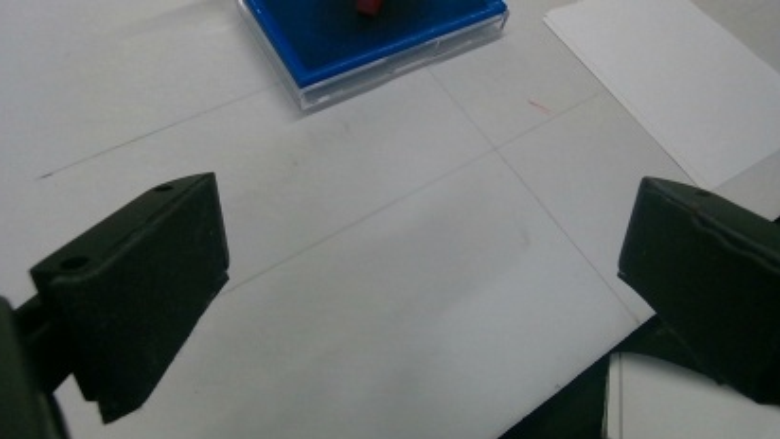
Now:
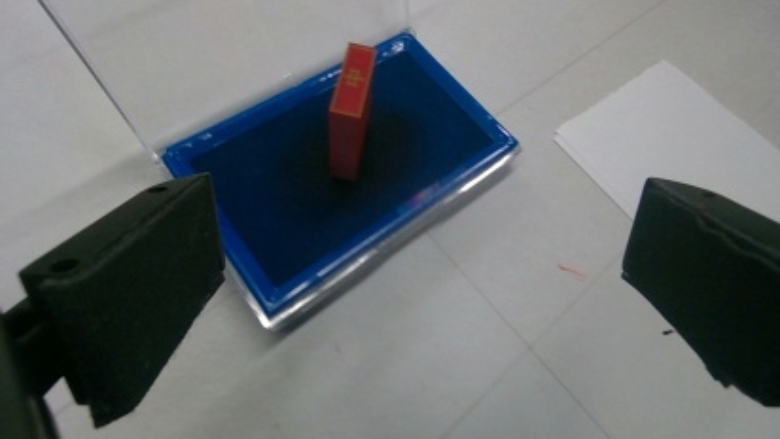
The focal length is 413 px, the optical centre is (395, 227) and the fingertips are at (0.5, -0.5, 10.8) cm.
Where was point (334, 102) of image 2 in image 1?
out of view
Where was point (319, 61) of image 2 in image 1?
out of view
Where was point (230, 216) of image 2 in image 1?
[281, 27]
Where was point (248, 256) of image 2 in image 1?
[292, 50]
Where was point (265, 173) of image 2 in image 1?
[310, 4]
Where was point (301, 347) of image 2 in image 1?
[321, 122]
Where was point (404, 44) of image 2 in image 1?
out of view
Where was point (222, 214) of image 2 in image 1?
[275, 25]
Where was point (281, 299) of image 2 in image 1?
[310, 77]
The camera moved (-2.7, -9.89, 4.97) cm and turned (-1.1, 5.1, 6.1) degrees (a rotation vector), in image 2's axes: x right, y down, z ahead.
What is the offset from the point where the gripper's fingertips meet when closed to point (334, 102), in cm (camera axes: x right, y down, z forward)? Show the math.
Match in image 1: out of view, so can't triangulate
Estimated depth ≈ 13.7 cm
Right of the camera = (x - centre x) · depth / focal length = (334 - 395) · 13.7 / 413 = -2.0 cm
Down from the camera = (y - centre y) · depth / focal length = (102 - 227) · 13.7 / 413 = -4.1 cm
Offset = (right, down, depth) - fingertips = (-2.0, -4.1, 13.7) - (0.5, -0.5, 10.8) = (-2.5, -3.6, 2.9) cm
Between the fingers? no
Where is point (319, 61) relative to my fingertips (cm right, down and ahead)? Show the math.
Match in image 1: out of view, so can't triangulate
Estimated depth ≈ 21.5 cm
Right of the camera = (x - centre x) · depth / focal length = (319 - 395) · 21.5 / 413 = -4.0 cm
Down from the camera = (y - centre y) · depth / focal length = (61 - 227) · 21.5 / 413 = -8.6 cm
Offset = (right, down, depth) - fingertips = (-4.0, -8.6, 21.5) - (0.5, -0.5, 10.8) = (-4.5, -8.1, 10.7) cm
Between the fingers? no
